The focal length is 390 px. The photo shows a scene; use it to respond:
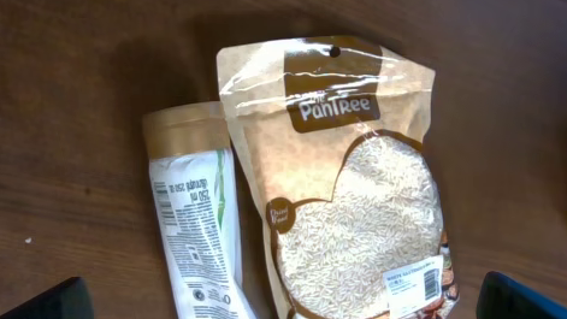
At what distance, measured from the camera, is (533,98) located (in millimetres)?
348

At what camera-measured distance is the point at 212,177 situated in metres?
0.213

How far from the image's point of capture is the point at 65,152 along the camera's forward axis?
0.776 feet

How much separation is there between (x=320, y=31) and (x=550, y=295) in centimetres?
31.6

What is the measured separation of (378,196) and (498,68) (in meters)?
0.170

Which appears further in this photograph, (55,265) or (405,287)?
(405,287)

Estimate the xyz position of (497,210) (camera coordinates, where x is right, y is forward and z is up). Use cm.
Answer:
(18.6, 33.5, -4.4)

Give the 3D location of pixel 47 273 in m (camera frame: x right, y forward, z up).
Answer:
(-0.141, 0.233, -0.068)

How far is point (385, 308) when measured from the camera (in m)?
0.274

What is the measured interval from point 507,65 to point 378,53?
149 millimetres

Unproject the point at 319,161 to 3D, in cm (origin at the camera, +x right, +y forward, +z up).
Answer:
(2.5, 26.9, -0.2)

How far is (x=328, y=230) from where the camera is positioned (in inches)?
10.60

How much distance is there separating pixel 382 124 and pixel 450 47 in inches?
4.06

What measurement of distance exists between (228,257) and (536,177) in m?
0.293

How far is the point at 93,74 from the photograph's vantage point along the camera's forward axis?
242 millimetres

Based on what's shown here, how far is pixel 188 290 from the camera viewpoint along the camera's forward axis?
9.09 inches

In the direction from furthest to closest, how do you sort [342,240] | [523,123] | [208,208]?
[523,123] > [342,240] > [208,208]

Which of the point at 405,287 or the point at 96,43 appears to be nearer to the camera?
the point at 96,43

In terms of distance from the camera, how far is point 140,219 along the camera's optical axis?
24.9 centimetres

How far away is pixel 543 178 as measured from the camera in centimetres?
35.1

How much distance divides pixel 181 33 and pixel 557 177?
1.151ft

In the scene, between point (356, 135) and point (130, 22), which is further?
point (356, 135)

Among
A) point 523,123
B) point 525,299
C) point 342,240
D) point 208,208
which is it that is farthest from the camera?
point 523,123
